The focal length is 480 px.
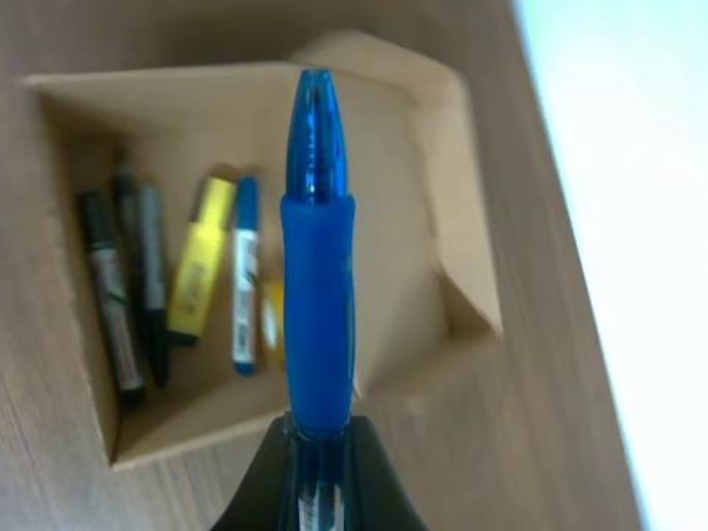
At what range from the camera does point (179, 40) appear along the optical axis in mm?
333

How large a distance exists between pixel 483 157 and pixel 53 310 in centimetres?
36.4

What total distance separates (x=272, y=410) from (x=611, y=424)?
393 mm

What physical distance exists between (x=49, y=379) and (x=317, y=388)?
0.297 meters

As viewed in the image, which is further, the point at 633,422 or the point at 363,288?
the point at 633,422

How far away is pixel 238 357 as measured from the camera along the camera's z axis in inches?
13.39

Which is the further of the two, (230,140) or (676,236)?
(676,236)

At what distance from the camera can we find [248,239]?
341 mm

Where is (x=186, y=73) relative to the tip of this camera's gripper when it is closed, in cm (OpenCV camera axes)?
(-8.2, -13.5, 15.0)

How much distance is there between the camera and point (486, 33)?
1.451ft

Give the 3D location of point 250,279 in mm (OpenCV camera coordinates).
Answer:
(-75, 10, 340)

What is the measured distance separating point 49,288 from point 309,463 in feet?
0.949

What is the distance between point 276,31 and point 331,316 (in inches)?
13.64

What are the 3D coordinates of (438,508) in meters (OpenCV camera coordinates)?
(0.072, 0.209, 0.416)

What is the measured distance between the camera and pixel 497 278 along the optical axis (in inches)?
17.49

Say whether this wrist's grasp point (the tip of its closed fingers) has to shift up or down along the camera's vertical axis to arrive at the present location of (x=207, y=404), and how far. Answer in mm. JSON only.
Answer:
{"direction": "down", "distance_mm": 54}

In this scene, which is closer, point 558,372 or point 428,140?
point 428,140

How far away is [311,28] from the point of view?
374 millimetres

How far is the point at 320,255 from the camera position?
74mm

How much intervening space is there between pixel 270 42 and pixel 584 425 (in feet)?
1.498

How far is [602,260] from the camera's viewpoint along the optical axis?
46.2 centimetres

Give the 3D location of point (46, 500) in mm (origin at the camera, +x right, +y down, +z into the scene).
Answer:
(-200, 153, 297)

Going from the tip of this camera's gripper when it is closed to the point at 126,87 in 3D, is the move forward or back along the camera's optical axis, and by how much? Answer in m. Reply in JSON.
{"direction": "forward", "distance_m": 0.147}

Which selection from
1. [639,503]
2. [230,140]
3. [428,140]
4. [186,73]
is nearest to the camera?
[186,73]

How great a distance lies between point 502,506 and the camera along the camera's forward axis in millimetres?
443

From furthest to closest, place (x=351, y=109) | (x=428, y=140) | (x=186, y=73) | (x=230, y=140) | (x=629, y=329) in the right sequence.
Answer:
(x=629, y=329)
(x=428, y=140)
(x=230, y=140)
(x=351, y=109)
(x=186, y=73)

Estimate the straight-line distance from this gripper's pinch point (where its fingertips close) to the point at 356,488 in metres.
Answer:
0.028
